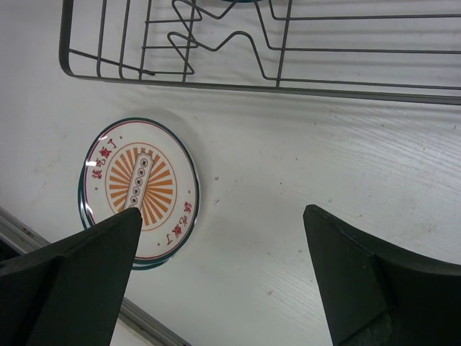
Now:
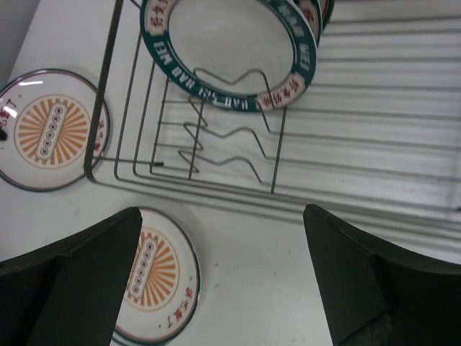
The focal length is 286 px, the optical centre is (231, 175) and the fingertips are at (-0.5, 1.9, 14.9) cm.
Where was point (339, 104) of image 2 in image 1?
out of view
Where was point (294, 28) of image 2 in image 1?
out of view
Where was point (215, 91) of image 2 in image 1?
out of view
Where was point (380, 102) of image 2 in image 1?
out of view
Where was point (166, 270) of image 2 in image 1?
[163, 187]
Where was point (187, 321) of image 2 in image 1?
[187, 235]
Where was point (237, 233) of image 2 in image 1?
[238, 139]
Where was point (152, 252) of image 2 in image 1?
[146, 169]
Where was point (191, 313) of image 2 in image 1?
[190, 227]
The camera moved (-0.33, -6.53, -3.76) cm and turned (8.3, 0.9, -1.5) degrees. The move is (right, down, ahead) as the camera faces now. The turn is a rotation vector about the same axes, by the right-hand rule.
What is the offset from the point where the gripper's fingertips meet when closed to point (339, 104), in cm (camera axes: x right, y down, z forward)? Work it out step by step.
Same point in image 1: out of view, so can't triangulate
Estimated depth ≈ 33.4 cm
Right of the camera = (x − centre x) × depth ÷ focal length = (339 − 231) × 33.4 ÷ 286 = 12.6 cm
Down from the camera = (y − centre y) × depth ÷ focal length = (104 − 175) × 33.4 ÷ 286 = -8.3 cm
Offset = (right, down, depth) − fingertips = (12.6, -8.3, 33.4) − (-0.5, 1.9, 14.9) = (13.1, -10.2, 18.5) cm
Between the fingers? no
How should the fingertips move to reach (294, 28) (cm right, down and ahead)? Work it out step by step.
Same point in image 1: out of view, so can't triangulate
Estimated depth ≈ 24.7 cm
Right of the camera = (x − centre x) × depth ÷ focal length = (294 − 231) × 24.7 ÷ 286 = 5.4 cm
Down from the camera = (y − centre y) × depth ÷ focal length = (28 − 175) × 24.7 ÷ 286 = -12.7 cm
Offset = (right, down, depth) − fingertips = (5.4, -12.7, 24.7) − (-0.5, 1.9, 14.9) = (5.9, -14.6, 9.8) cm
Between the fingers? no
